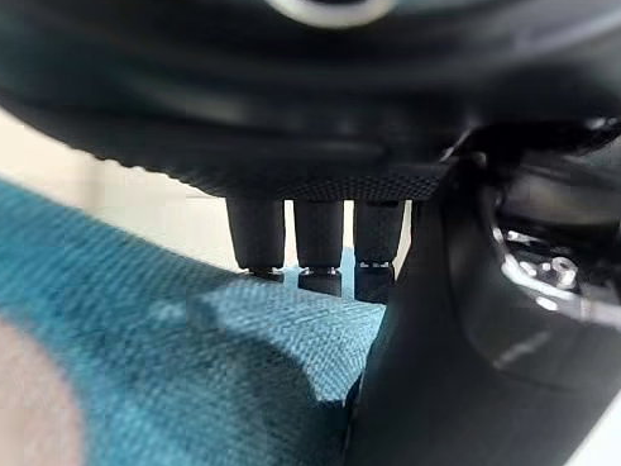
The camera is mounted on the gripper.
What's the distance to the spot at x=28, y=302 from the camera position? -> 0.094 m
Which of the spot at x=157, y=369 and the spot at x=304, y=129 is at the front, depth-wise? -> The spot at x=304, y=129
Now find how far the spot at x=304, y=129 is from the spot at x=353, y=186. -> 0.025 m
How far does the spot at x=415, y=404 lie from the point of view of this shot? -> 0.076 m
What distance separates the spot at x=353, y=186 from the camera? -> 0.085 m
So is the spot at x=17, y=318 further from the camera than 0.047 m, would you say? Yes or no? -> Yes
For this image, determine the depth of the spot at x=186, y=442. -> 0.089 m
